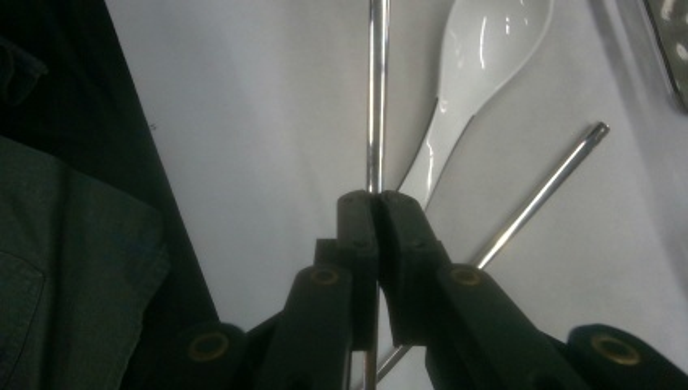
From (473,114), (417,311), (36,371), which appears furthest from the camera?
(36,371)

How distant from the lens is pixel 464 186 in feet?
0.561

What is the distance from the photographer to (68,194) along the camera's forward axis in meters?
0.212

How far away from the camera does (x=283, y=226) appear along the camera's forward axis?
16.8cm

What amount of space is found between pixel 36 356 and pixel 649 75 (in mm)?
362

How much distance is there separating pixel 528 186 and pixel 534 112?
0.118ft

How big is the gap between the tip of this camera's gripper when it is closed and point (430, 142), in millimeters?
62

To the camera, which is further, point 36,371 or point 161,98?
point 36,371

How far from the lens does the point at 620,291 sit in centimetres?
17.4

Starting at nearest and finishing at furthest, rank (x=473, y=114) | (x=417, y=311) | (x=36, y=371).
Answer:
(x=417, y=311) < (x=473, y=114) < (x=36, y=371)

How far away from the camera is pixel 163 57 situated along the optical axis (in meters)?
0.166

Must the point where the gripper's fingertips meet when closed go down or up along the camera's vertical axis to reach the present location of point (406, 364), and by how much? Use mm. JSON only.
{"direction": "down", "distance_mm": 76}

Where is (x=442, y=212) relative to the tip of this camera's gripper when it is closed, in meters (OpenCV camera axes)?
(0.039, 0.002, 0.058)

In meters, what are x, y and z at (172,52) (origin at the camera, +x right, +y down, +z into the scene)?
(-0.081, -0.067, 0.166)

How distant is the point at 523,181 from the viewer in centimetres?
17.2

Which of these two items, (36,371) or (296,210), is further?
(36,371)

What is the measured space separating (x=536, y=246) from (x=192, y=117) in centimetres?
17.7

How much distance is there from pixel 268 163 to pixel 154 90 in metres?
0.064

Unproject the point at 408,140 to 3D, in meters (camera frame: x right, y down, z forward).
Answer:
(0.031, -0.026, 0.170)

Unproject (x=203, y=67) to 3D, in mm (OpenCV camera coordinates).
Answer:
(-66, -61, 167)

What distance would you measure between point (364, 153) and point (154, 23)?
11.7 centimetres

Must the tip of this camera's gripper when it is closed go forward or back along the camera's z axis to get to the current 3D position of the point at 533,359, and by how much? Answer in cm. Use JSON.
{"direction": "back", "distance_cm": 6.4}

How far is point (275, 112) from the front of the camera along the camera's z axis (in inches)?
6.61

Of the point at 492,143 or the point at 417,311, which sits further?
the point at 492,143

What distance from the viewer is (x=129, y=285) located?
21.4 centimetres

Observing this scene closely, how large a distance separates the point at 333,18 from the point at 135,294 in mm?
195

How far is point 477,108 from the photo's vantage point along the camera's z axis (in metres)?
0.160
